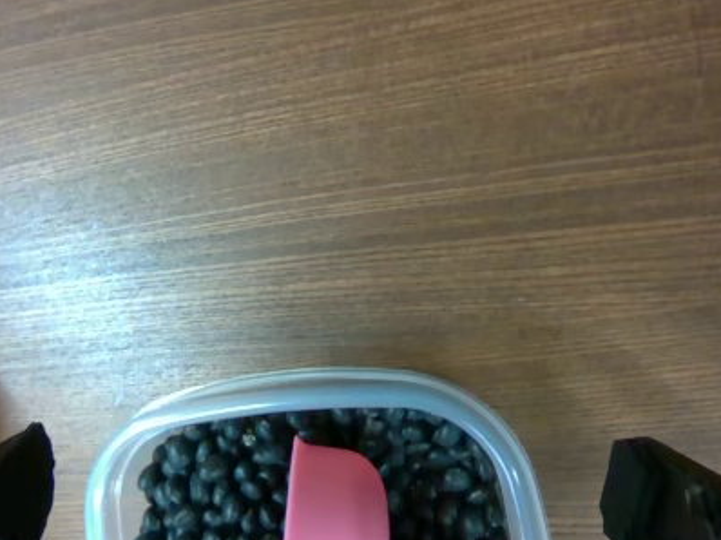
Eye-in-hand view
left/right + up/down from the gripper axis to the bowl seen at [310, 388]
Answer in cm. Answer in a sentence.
The sideways and vertical offset from the gripper's axis to the bowl seen at [310, 388] is 1.0 centimetres to the left and 5.4 centimetres down.
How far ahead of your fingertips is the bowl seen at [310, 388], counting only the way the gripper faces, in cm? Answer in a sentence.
Depth-wise, along the approach, the bowl seen at [310, 388] lies in front of the fingers by 8.9 centimetres.
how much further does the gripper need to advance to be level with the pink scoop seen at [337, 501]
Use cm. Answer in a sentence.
The pink scoop seen at [337, 501] lies ahead of the gripper tips, along the gripper axis, by 7.1 centimetres.
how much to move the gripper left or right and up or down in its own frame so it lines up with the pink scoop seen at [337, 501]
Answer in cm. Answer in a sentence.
The sideways and vertical offset from the gripper's axis to the pink scoop seen at [337, 501] is 0.1 centimetres to the left and 8.6 centimetres down.
